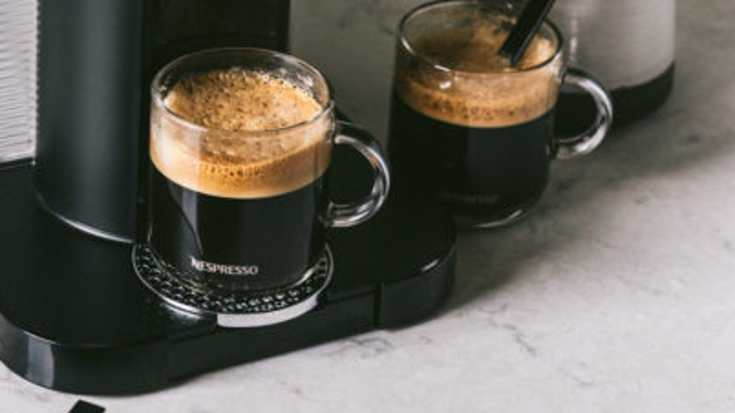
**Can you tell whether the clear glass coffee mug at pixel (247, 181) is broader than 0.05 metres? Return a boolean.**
true

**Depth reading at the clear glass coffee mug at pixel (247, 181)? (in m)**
1.29 metres

